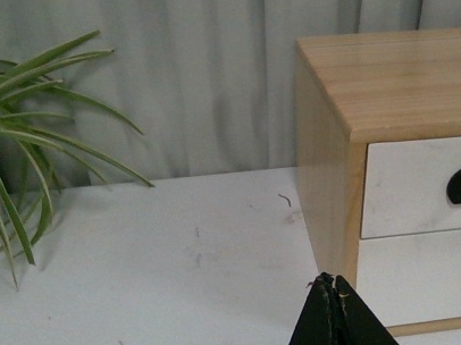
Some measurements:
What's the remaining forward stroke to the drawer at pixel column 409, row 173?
191 millimetres
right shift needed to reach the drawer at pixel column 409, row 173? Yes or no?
yes
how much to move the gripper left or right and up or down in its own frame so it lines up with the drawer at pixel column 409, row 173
81 millimetres to the right and 81 millimetres down
